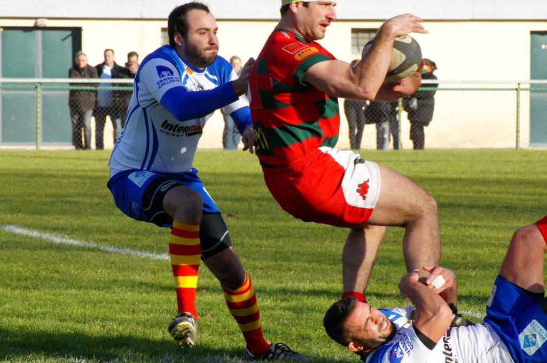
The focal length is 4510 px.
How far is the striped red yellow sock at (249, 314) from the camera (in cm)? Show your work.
Endpoints: (237, 288), (259, 354)
Actual span: about 27.3 cm
Span in pixels = sqrt((259 - 237)^2 + (354 - 288)^2) = 70 px
Depth = focal length * actual span / span in pixels = 4510 * 27.3 / 70 = 1758.9 cm
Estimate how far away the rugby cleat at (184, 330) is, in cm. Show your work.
Endpoints: (182, 312), (183, 348)
Actual span: about 13.6 cm
Span in pixels = sqrt((183 - 182)^2 + (348 - 312)^2) = 36 px
Depth = focal length * actual span / span in pixels = 4510 * 13.6 / 36 = 1703.8 cm
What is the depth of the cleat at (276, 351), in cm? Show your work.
Endpoints: (246, 356), (306, 356)
Actual span: about 23.6 cm
Span in pixels = 306 - 246 = 60 px
Depth = focal length * actual span / span in pixels = 4510 * 23.6 / 60 = 1773.9 cm
